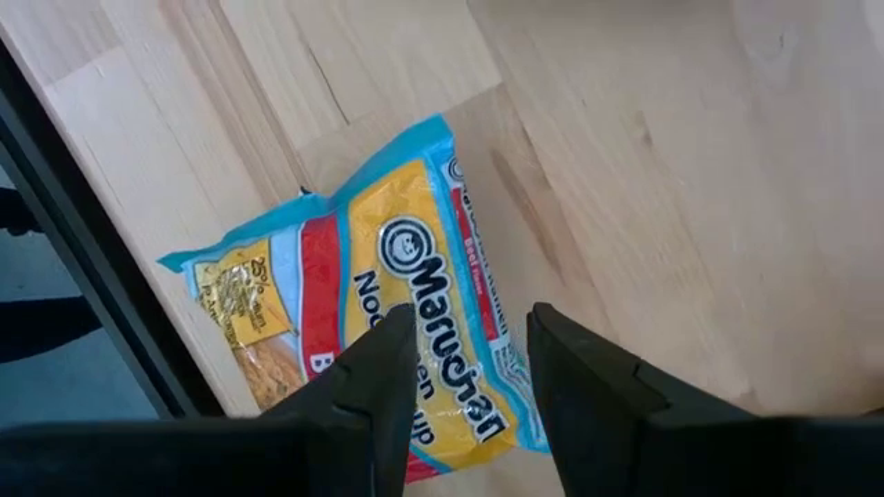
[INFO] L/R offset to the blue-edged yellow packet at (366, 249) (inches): left 1.5
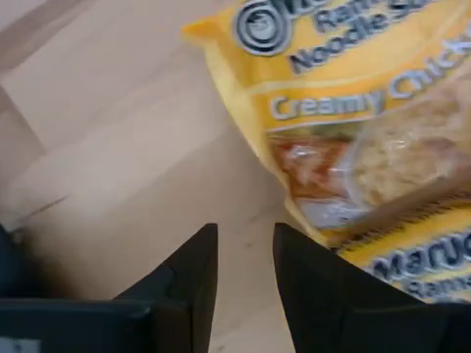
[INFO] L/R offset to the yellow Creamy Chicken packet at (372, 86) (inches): right 2.0
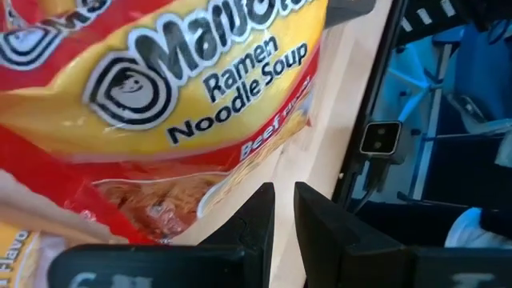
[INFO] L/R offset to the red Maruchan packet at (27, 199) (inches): left 6.1
